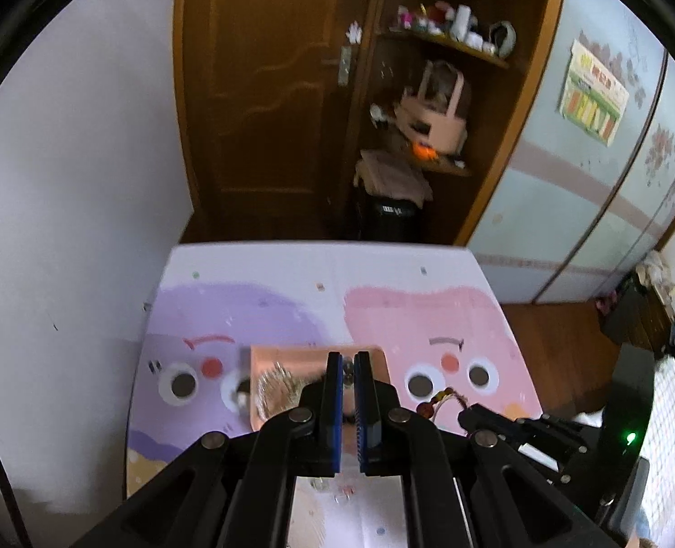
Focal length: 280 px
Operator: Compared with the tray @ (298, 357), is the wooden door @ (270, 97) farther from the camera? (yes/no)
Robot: yes
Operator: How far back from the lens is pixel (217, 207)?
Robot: 153.8 centimeters
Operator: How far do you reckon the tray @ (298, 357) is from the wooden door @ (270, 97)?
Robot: 122.5 centimeters
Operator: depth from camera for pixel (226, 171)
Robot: 136.8 centimeters
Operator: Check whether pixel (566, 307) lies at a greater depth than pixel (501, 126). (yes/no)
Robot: yes
